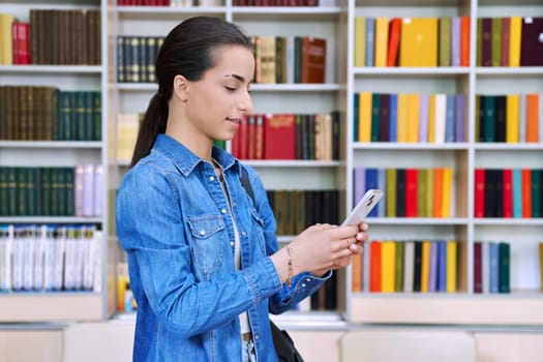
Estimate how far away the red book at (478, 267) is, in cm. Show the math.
Edge pixels: (478, 241), (478, 293)
True size ≈ 25.9 cm
Size in pixels = 293 - 241 = 52 px
Focal length ≈ 680 px
Depth = focal length × true size / size in pixels = 680 × 25.9 / 52 = 338.7 cm
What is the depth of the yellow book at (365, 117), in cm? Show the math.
Edge pixels: (365, 91), (364, 142)
True size ≈ 25.6 cm
Size in pixels = √((365 - 364)² + (142 - 91)²) = 51 px
Depth = focal length × true size / size in pixels = 680 × 25.6 / 51 = 341.3 cm
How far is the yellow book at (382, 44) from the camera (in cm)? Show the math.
Edge pixels: (382, 16), (381, 66)
True size ≈ 25.3 cm
Size in pixels = √((382 - 381)² + (66 - 16)²) = 50 px
Depth = focal length × true size / size in pixels = 680 × 25.3 / 50 = 344.1 cm
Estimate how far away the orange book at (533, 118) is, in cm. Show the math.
Edge pixels: (533, 93), (532, 142)
True size ≈ 24.6 cm
Size in pixels = √((533 - 532)² + (142 - 93)²) = 49 px
Depth = focal length × true size / size in pixels = 680 × 24.6 / 49 = 341.4 cm
